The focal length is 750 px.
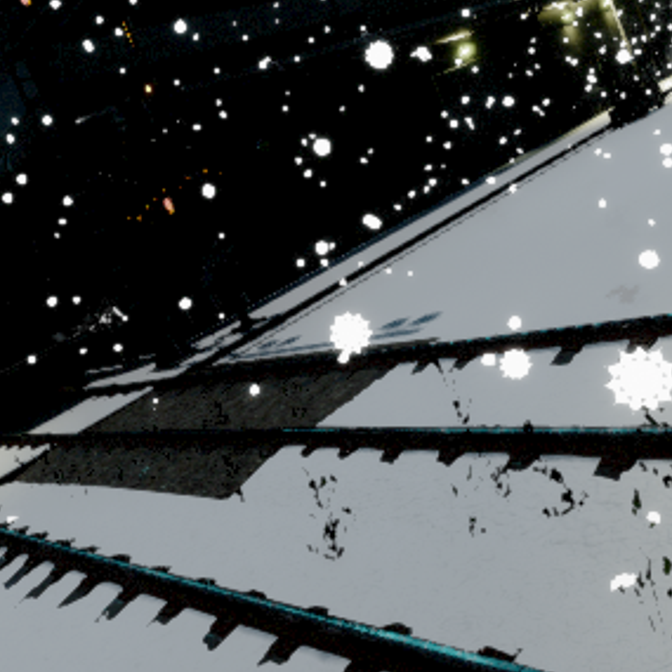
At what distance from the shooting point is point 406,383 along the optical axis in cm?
968

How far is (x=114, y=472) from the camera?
38.9ft

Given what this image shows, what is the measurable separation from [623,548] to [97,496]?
317 inches

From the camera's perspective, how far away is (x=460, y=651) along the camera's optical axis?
4.13 meters

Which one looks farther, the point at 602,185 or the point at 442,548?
the point at 602,185

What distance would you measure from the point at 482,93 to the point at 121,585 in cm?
2726

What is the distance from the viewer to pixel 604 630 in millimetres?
4094

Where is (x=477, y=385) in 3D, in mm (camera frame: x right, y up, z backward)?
(1595, -493, -8464)

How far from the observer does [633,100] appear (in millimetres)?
27055

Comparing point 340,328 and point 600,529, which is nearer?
point 340,328

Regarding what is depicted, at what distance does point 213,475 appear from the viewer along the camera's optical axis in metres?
9.77

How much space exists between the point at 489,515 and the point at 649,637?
79.8 inches

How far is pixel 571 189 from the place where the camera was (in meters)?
18.9

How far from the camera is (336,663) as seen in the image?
4.90 m

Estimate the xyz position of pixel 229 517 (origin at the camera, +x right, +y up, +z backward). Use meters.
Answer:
(-1.06, -1.78, -8.13)

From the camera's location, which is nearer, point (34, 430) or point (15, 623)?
point (15, 623)

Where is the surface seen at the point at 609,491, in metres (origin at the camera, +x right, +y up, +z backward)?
(1.89, -1.03, -5.28)

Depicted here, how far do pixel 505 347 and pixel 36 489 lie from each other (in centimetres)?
823

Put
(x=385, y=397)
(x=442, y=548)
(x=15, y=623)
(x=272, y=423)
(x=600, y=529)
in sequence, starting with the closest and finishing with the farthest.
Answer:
(x=600, y=529) → (x=442, y=548) → (x=15, y=623) → (x=385, y=397) → (x=272, y=423)

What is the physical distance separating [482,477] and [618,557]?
1692 millimetres

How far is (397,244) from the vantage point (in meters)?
21.0

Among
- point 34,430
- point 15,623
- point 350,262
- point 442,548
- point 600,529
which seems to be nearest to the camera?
point 600,529

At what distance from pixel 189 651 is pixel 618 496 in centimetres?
325
